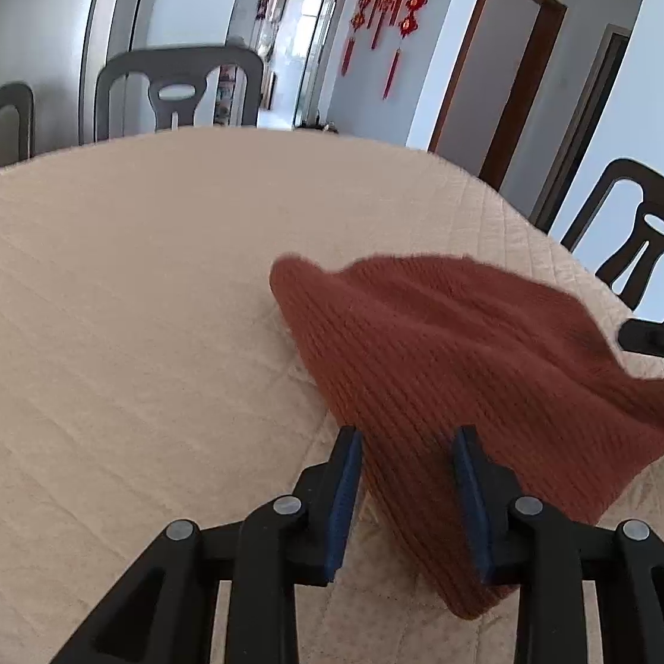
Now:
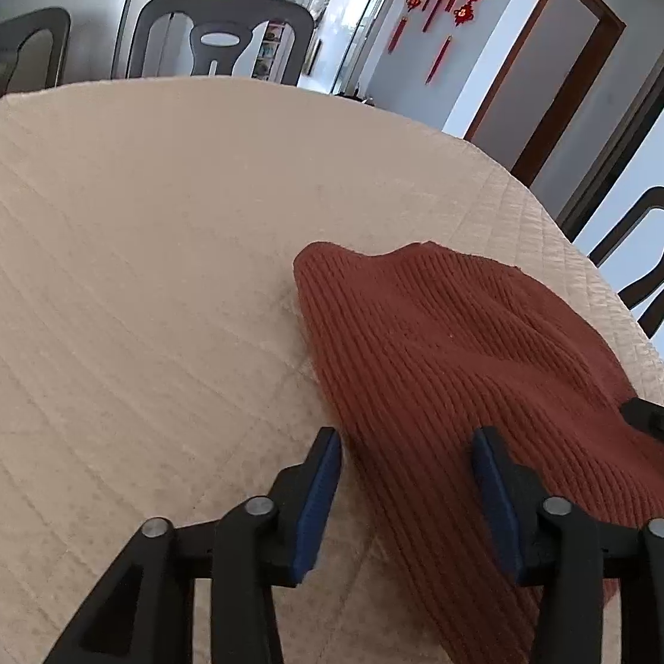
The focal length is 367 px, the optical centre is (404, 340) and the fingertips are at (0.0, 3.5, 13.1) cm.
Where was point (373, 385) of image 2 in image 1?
[356, 376]
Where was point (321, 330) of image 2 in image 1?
[297, 335]
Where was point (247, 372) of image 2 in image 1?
[239, 379]
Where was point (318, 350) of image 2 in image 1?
[301, 353]
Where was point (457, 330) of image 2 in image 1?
[429, 320]
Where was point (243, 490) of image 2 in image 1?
[249, 478]
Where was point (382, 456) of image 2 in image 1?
[370, 433]
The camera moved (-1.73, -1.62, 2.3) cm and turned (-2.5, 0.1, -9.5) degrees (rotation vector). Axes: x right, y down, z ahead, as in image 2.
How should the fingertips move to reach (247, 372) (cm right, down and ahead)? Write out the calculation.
In image 1: (239, 379)
Lens distortion: small
With the camera's turn undone = (239, 379) rotated by (2.5, -0.1, 9.5) degrees = (236, 335)
Disparity in y = 335 - 372 = -37 px
Pixels from centre = 335 - 340 = -5 px
Depth = (focal length * move down - pixels from centre * move ahead) / disparity = (367 * (-1.62) - (-5) * 2.3) / (-37) = (-594.54 - (-11.5)) / (-37) = -583.04 / (-37) = 15.8 cm
Right of the camera ≈ -7.2 cm
Down from the camera ≈ 1.5 cm
Offset = (right, down, depth) - fingertips = (-7.2, 1.5, 15.8) - (0.0, 3.5, 13.1) = (-7.2, -2.0, 2.7) cm
Between the fingers? no
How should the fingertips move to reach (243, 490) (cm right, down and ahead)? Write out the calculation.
In image 1: (249, 478)
Lens distortion: too large to triangulate
Depth ≈ 11.5 cm
Right of the camera ≈ -5.8 cm
Down from the camera ≈ 5.4 cm
Offset = (right, down, depth) - fingertips = (-5.8, 5.4, 11.5) - (0.0, 3.5, 13.1) = (-5.8, 1.9, -1.6) cm
Between the fingers? no
